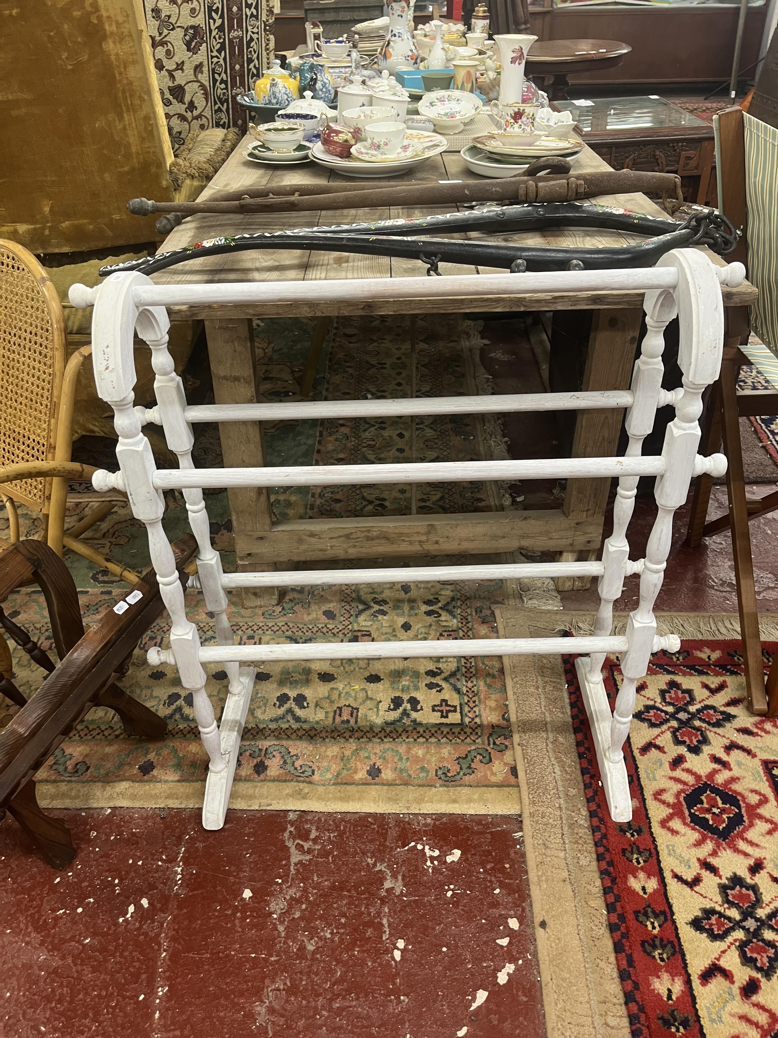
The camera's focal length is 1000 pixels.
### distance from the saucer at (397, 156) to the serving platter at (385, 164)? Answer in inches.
2.0 in

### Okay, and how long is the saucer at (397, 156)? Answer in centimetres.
13.1 cm

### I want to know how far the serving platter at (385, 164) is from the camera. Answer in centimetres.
177.7 cm

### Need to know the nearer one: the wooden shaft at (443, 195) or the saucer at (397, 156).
the wooden shaft

